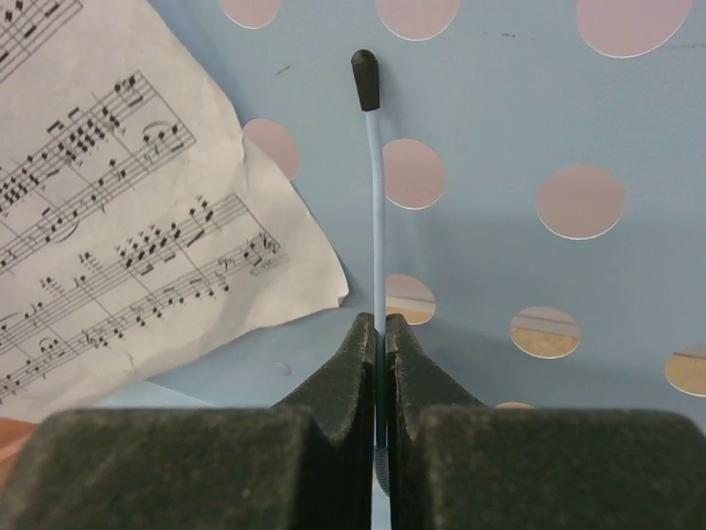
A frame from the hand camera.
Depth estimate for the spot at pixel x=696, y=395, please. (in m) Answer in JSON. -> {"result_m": 0.125}
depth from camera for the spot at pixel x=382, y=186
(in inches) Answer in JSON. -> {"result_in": 5.2}
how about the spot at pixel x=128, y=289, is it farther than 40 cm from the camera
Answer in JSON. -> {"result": false}
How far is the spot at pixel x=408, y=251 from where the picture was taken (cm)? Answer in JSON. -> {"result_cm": 14.2}
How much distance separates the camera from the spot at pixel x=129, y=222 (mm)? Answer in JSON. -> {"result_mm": 162}
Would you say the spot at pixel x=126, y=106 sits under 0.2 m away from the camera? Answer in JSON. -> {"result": true}
